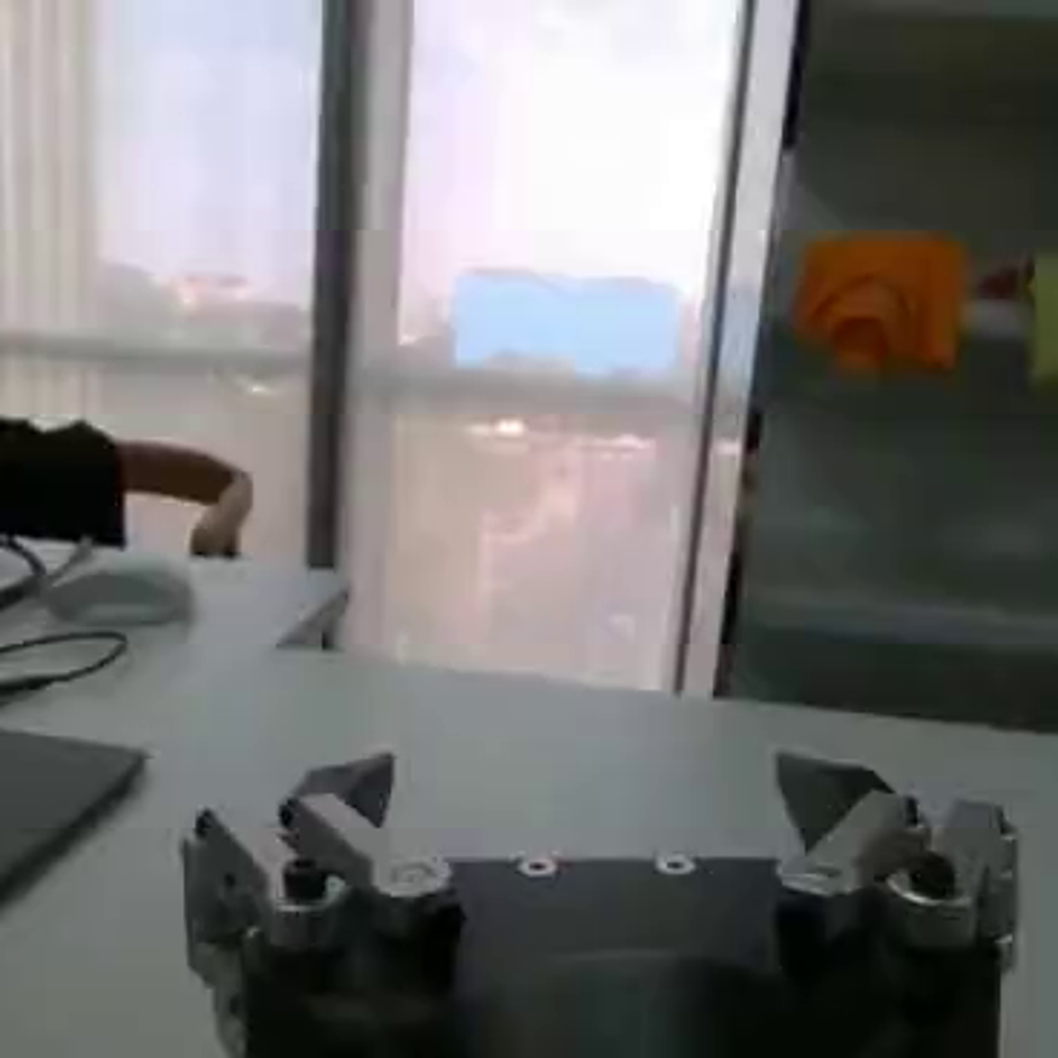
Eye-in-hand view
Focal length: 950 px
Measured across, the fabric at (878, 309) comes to 182 millimeters.
